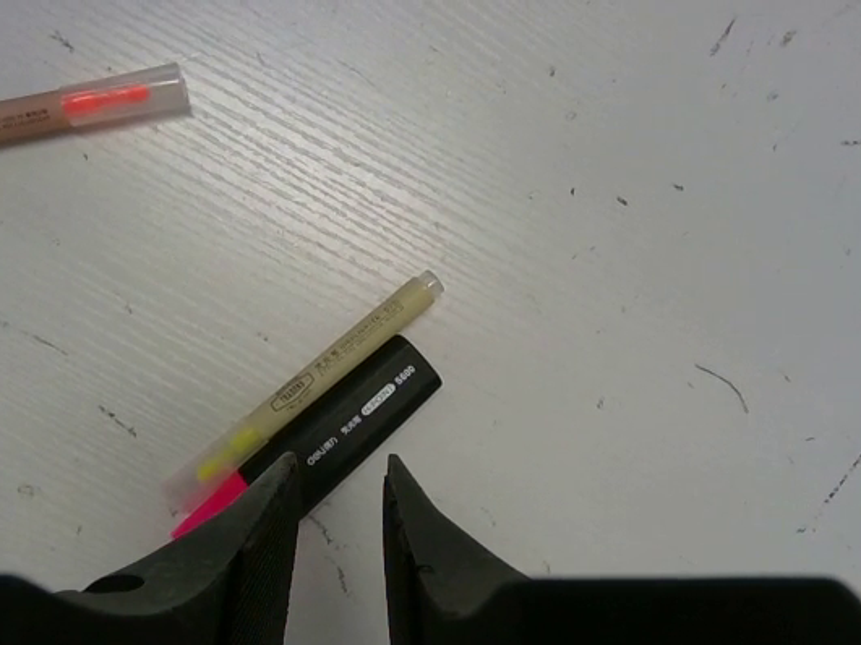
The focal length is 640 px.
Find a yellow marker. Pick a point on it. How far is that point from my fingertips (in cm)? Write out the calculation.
Where the fingertips would meet: pixel (340, 469), depth ≈ 14.9 cm
Yellow marker: pixel (198, 478), depth ≈ 22.1 cm
Ahead = object depth - fingertip depth = 22.1 - 14.9 = 7.2 cm
Right of the fingertips ≈ -5.2 cm
Down from the fingertips ≈ 1.1 cm
Total distance = √(ahead² + right² + down²) = √(7.2² + (-5.2)² + 1.1²) = 8.9 cm
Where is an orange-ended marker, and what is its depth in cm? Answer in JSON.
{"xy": [148, 93], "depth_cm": 20.5}
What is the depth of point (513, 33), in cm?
21.8
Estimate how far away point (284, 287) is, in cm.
22.0
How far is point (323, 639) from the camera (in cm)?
23.6
